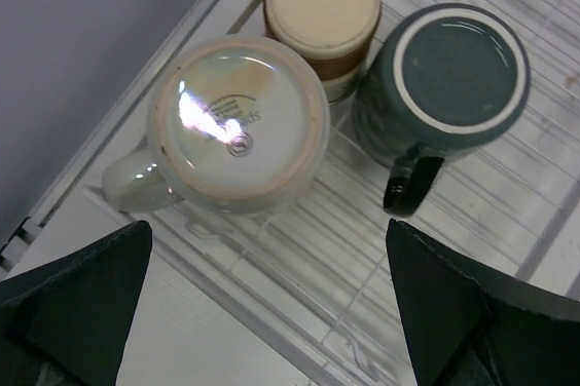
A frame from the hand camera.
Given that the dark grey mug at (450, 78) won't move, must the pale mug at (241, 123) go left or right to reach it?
right
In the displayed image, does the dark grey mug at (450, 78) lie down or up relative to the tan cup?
down
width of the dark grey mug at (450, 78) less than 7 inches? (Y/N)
Y.
